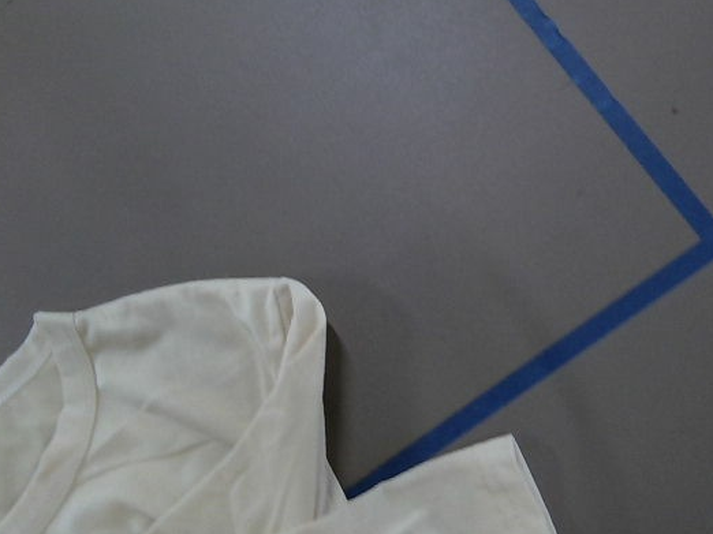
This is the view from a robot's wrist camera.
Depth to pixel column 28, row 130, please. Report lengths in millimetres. 345 mm
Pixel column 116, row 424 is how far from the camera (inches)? 11.9 in
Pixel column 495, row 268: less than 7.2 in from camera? Nope
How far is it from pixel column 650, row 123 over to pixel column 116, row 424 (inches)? 11.1 in
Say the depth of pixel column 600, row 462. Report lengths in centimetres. 26.7 cm
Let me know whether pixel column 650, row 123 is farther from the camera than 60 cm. Nope
